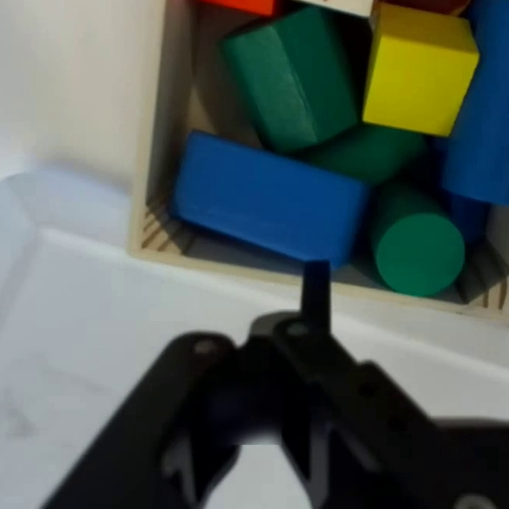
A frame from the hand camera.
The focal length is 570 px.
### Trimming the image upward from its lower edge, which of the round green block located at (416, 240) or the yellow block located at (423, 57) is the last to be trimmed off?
The yellow block

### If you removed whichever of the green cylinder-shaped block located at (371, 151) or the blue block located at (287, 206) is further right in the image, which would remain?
The blue block

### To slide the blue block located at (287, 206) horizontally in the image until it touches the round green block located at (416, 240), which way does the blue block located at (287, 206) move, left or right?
Right

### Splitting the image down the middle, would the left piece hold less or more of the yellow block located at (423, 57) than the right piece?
Less

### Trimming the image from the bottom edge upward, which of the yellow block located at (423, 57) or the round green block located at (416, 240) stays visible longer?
The yellow block

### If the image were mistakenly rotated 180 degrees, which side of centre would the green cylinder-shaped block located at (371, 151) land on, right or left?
Left

